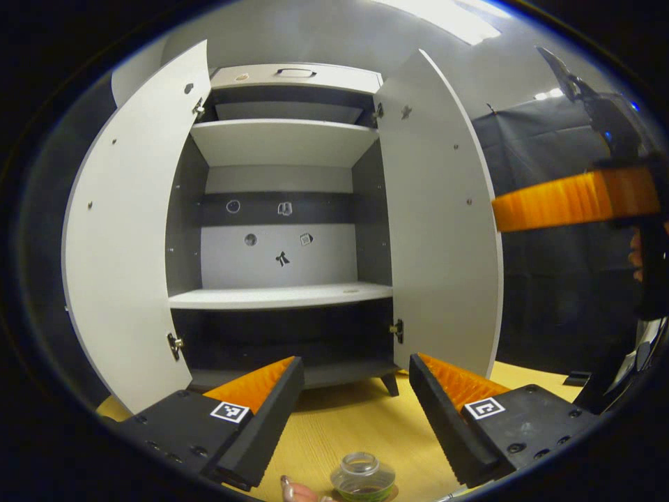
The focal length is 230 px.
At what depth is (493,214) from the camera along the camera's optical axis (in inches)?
8.63

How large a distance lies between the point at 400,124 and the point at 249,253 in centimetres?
56.6

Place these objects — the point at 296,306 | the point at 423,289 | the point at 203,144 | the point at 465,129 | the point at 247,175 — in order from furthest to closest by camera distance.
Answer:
the point at 247,175
the point at 203,144
the point at 296,306
the point at 423,289
the point at 465,129

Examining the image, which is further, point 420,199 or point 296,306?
point 296,306

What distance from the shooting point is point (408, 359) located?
0.382m

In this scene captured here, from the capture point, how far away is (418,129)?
1.107 feet

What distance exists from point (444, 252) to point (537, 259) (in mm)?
924

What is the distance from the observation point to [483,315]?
0.233 metres

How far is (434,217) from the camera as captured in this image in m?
0.327

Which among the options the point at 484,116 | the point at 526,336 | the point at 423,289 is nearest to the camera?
the point at 423,289

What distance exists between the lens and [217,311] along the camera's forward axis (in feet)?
1.901

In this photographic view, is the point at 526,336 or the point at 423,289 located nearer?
the point at 423,289

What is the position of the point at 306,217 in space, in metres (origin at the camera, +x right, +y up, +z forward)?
(-0.088, 0.121, 0.693)

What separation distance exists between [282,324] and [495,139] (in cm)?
143.2

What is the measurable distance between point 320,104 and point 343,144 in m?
0.189

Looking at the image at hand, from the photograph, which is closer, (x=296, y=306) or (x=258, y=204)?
(x=296, y=306)

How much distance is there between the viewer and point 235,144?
1.701 feet

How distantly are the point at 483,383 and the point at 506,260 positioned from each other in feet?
3.844

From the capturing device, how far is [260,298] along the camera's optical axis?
1.343ft

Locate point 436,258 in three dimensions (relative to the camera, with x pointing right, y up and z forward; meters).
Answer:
(0.160, -0.013, 0.325)

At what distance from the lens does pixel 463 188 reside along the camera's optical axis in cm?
26.1

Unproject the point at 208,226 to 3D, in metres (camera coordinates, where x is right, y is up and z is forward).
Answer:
(-0.397, 0.086, 0.615)

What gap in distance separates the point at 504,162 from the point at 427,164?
95.9 cm
